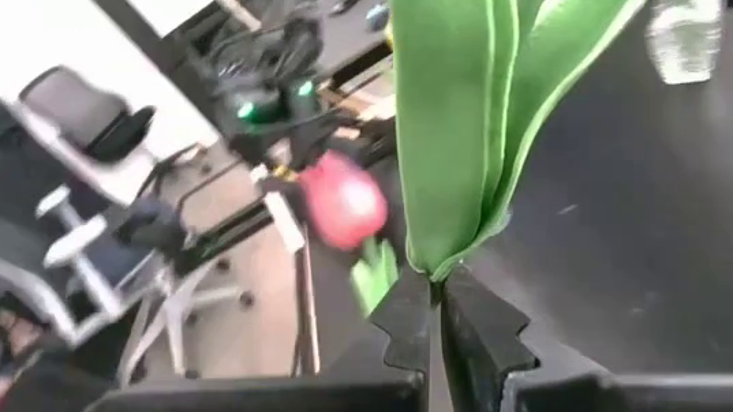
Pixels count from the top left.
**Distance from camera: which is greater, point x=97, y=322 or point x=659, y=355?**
point x=97, y=322

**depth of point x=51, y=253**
1.65 m

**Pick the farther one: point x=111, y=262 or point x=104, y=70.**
point x=104, y=70

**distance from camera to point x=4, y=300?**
1.95 m

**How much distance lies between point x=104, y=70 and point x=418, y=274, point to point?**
3.78 m

